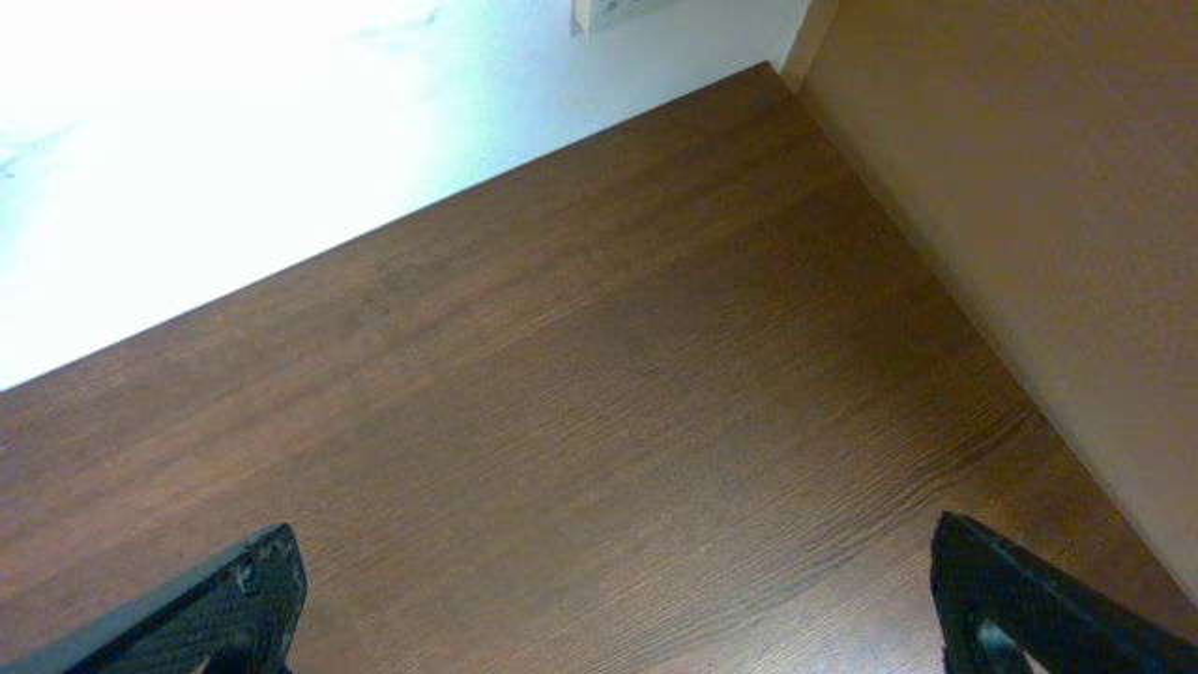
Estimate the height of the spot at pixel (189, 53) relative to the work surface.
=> 22 centimeters.
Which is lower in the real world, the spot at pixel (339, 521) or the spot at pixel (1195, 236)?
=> The spot at pixel (339, 521).
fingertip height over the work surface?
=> 37 centimeters.
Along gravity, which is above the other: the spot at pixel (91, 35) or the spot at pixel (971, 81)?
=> The spot at pixel (91, 35).
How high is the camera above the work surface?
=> 47 centimeters.
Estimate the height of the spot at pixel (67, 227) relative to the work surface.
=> 14 centimeters.
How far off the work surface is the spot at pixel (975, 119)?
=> 10 centimeters.
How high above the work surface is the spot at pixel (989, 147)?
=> 9 centimeters.
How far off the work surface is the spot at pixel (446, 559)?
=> 0 centimeters.
